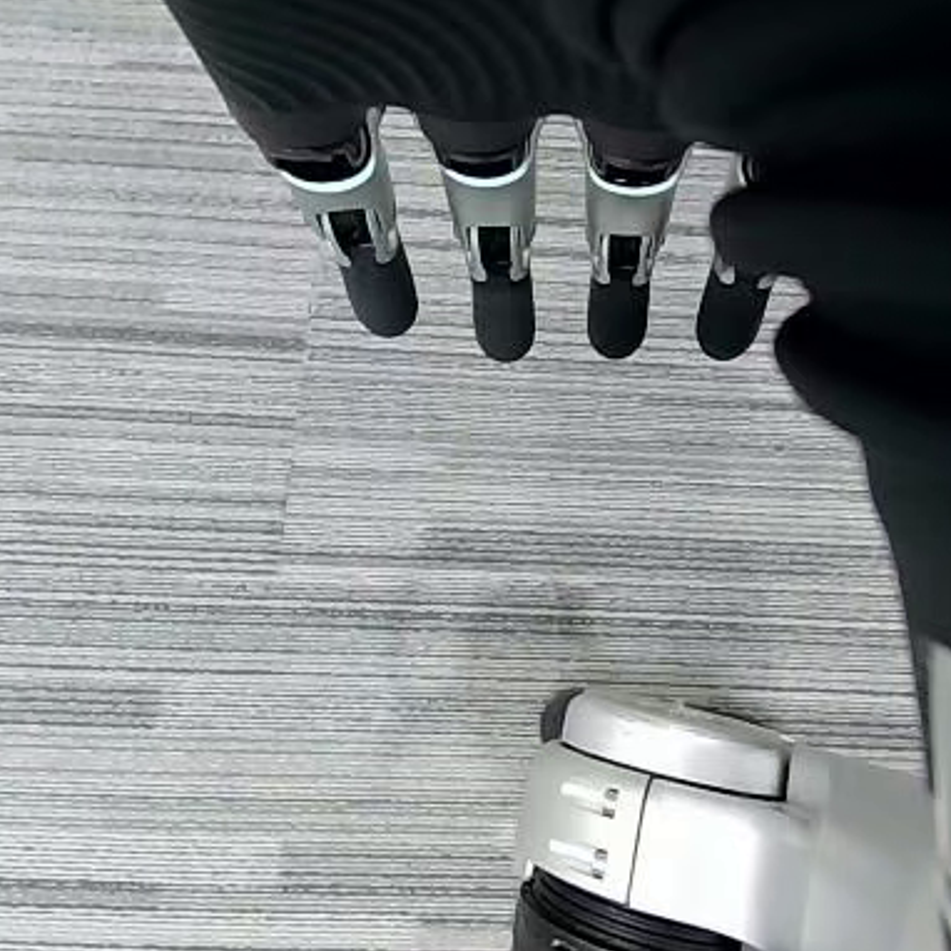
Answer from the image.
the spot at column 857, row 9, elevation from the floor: 0.549 metres.
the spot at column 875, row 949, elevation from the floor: 0.389 metres.
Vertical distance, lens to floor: 0.589 metres.
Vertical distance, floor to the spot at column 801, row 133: 0.540 metres.
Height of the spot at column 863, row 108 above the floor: 0.544 metres.
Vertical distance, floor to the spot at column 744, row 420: 0.000 metres.
